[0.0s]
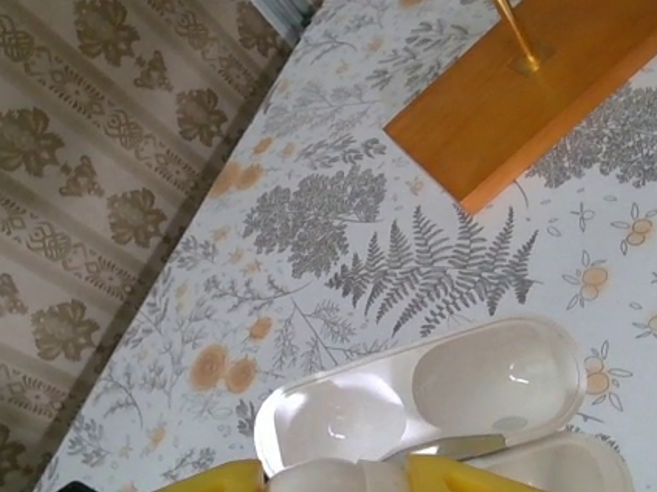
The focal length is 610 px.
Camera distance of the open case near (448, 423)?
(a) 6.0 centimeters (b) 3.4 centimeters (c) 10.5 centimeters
c
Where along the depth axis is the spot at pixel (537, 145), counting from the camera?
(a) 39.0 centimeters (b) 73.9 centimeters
a
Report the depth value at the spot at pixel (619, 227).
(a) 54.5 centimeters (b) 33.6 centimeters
b
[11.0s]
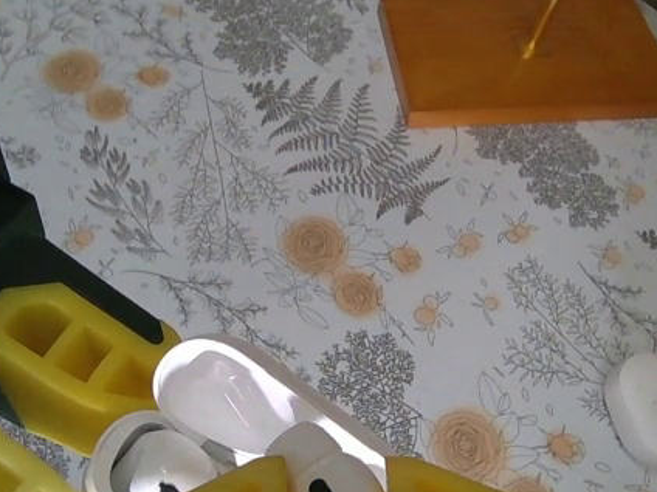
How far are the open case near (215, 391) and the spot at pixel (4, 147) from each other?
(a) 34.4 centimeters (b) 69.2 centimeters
a
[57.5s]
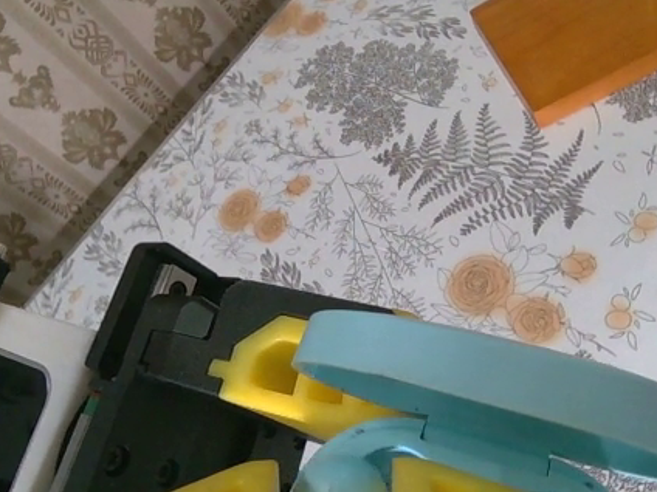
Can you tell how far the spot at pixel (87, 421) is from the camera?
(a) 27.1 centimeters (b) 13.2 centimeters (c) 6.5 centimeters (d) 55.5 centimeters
b
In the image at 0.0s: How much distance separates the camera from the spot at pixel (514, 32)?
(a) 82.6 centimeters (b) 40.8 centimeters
b
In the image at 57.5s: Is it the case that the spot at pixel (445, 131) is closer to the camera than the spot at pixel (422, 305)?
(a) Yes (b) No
b
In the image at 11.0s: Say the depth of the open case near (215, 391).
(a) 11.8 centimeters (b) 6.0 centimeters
a
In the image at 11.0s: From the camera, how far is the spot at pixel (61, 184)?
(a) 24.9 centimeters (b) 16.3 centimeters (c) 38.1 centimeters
c
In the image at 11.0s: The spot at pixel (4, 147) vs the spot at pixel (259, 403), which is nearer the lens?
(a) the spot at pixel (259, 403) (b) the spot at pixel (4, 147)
a
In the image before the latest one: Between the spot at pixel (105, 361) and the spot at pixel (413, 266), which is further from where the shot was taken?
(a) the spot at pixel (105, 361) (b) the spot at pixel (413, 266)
b
